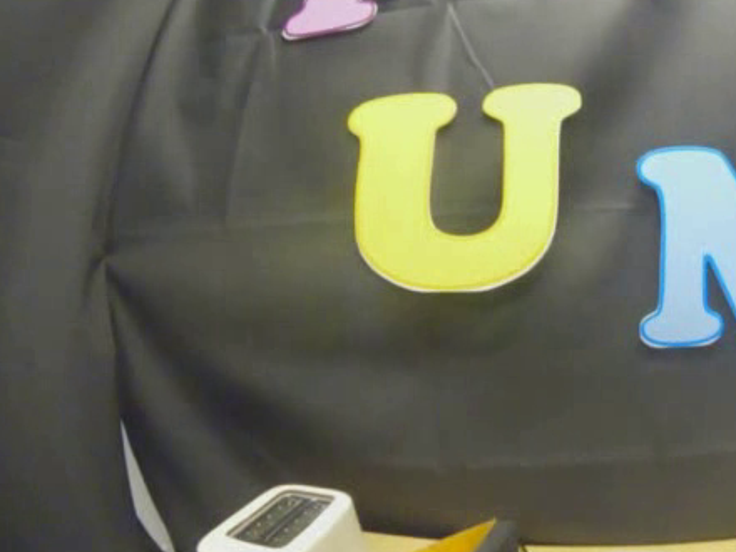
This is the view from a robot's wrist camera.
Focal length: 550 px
**Compared with pixel (338, 14), is pixel (561, 293) farther from the camera?
A. Yes
B. No**
B.

**Compared with pixel (611, 362), is pixel (290, 474) farther from the camera?
A. No
B. Yes**
B.

**Please report the distance between the lens and pixel (676, 136).
A. 632 mm
B. 434 mm**
A.

**Checking: how far is pixel (469, 373) from pixel (562, 62)?
A. 246 mm
B. 799 mm
C. 364 mm
D. 540 mm**
D.

**What's the depth of pixel (562, 62) in this frame?
A. 331 mm
B. 704 mm**
B.

**Please tell me the depth of pixel (469, 373) as seen from the camera.
A. 750 mm
B. 1153 mm
C. 488 mm
D. 1771 mm**
A.

**What distance is there between pixel (676, 136) and pixel (611, 362)?
A. 535 mm
B. 381 mm**
B.

